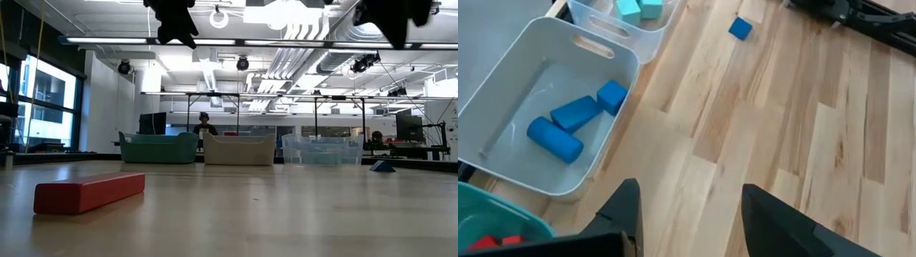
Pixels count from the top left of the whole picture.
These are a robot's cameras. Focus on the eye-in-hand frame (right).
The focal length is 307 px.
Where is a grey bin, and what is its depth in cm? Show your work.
Location: (500, 101)
Edge pixels: (507, 181), (576, 27)
Span in the image = √((576 − 507)² + (181 − 27)²) = 169 px
Actual span ≈ 20.2 cm
Distance from the camera = focal length × actual span / span in the image = 307 × 20.2 / 169 = 36.7 cm
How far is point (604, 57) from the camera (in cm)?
39.4
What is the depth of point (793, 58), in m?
0.529
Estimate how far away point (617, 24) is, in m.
0.393
